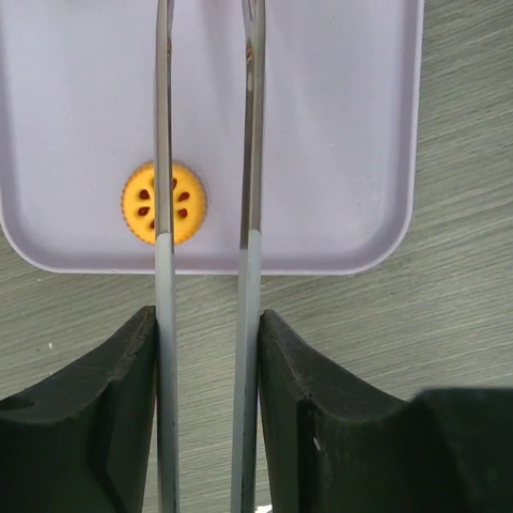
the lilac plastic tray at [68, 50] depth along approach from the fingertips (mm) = 163
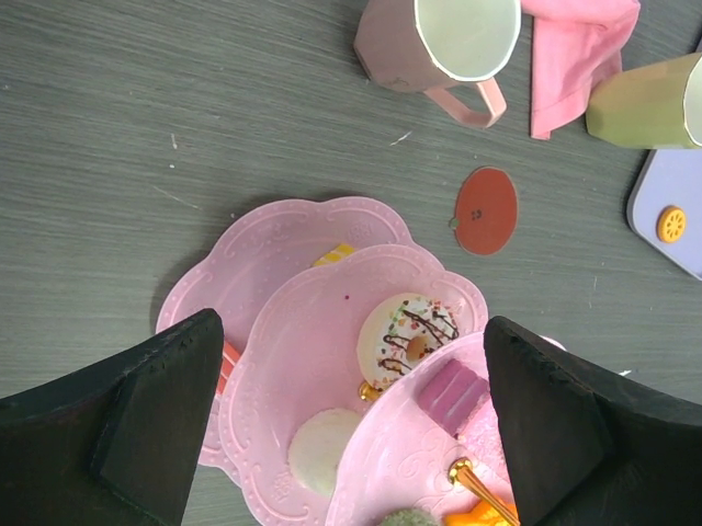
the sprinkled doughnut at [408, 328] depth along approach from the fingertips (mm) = 74
